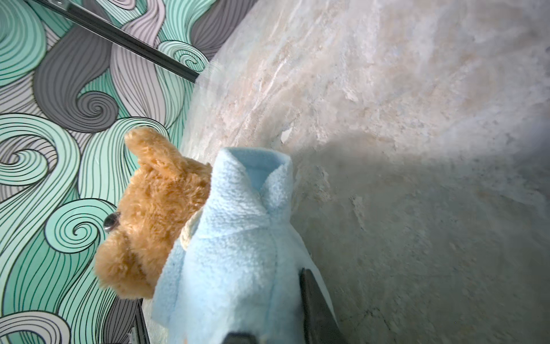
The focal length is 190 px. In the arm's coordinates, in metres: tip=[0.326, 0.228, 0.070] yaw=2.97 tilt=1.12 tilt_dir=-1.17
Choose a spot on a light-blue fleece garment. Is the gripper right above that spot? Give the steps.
Light-blue fleece garment: at (228, 285)
Spot straight below the gripper: (280, 279)
Offset right in the picture ≈ 0.001 m
Offset up in the picture ≈ 0.000 m
Picture right, in the arm's axes = (cos(yaw), sin(yaw)) = (cos(2.97), sin(2.97)) = (-0.985, 0.171)
Picture up, in the arm's axes = (-sin(yaw), cos(yaw)) = (-0.171, -0.985)
Move = offset right × picture right + offset up × picture up = 0.001 × (-0.985, 0.171) + 0.000 × (-0.171, -0.985) = (-0.001, 0.000) m
Target = tip + move = (0.326, 0.228) + (-0.001, 0.000) = (0.325, 0.228) m
Length of the move = √((-0.001)² + 0.000²) = 0.001 m
Lined up (within 0.02 m)? 0.001 < 0.02, so yes
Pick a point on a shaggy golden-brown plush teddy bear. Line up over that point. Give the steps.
Shaggy golden-brown plush teddy bear: at (167, 191)
Spot straight below the gripper: (280, 279)
Offset right in the picture ≈ -0.106 m
Offset up in the picture ≈ 0.058 m
Picture right, in the arm's axes = (cos(yaw), sin(yaw)) = (cos(2.97), sin(2.97)) = (-0.985, 0.171)
Picture up, in the arm's axes = (-sin(yaw), cos(yaw)) = (-0.171, -0.985)
Move = offset right × picture right + offset up × picture up = -0.106 × (-0.985, 0.171) + 0.058 × (-0.171, -0.985) = (0.094, -0.075) m
Target = tip + move = (0.326, 0.228) + (0.094, -0.075) = (0.420, 0.153) m
Length of the move = √(0.094² + (-0.075)²) = 0.120 m
Already lined up (within 0.02 m)? 0.120 ≥ 0.02, so no
